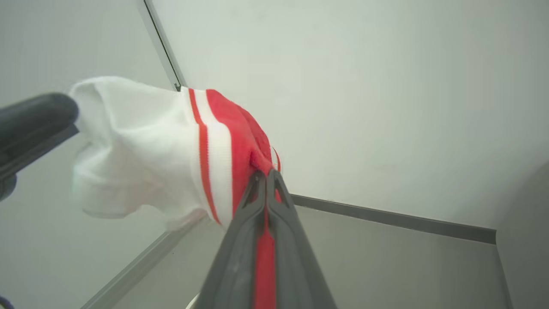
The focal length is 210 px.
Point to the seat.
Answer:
[526,249]

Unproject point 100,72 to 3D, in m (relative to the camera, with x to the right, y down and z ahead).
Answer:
(-0.451, -0.252, 0.522)

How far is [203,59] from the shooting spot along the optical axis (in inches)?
25.64

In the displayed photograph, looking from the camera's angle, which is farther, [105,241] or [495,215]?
[105,241]

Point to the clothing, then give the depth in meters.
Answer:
[163, 146], 0.112 meters

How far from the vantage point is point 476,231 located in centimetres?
49.8

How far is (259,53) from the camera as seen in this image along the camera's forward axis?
1.788 ft

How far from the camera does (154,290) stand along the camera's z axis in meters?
0.607

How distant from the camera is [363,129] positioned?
0.511 metres

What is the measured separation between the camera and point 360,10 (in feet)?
1.280

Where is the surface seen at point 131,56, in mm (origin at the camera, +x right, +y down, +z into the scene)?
(-413, -327, 587)

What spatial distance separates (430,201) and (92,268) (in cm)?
90.6

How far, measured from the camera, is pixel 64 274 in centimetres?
49.3

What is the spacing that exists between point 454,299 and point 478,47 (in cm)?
51.0

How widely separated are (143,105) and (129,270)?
72.4 centimetres

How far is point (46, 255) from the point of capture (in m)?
0.460

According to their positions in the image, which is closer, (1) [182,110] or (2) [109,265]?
(1) [182,110]

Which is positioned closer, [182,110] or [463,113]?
[182,110]

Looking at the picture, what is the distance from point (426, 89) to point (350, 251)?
460 millimetres
